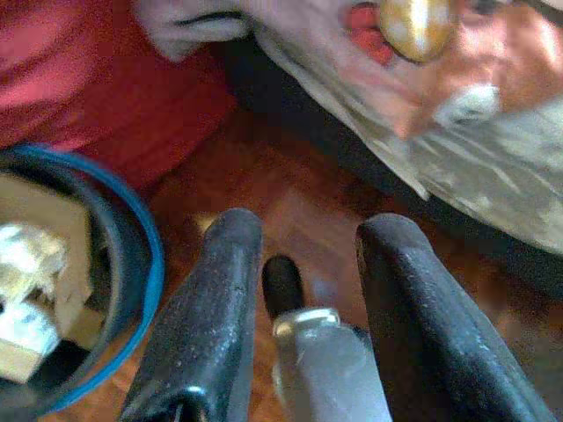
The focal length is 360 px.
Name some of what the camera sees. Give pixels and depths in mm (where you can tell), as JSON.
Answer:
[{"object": "blue-rimmed bin", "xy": [133, 290]}, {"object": "wooden floor", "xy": [290, 193], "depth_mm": 699}]

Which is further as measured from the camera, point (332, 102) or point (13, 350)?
point (13, 350)

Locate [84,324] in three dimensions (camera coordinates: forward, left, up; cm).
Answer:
(48.0, 27.1, -15.7)

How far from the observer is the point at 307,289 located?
67.4cm

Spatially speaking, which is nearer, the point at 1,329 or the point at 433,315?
the point at 433,315

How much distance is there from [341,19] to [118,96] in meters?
0.280

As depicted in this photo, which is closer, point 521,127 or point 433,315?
point 433,315

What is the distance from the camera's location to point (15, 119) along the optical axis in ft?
1.135

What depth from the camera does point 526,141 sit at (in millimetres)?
327

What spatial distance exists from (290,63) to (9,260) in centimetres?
42.6

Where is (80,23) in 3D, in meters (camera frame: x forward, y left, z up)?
(0.330, 0.190, 0.174)

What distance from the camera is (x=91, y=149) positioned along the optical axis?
1.467ft

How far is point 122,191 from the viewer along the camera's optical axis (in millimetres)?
487

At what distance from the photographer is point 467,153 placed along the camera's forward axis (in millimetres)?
380

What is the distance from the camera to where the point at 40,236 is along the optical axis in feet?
1.524

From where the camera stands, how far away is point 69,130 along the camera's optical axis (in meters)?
0.401

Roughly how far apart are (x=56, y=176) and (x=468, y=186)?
496 mm

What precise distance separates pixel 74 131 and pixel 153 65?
0.418ft
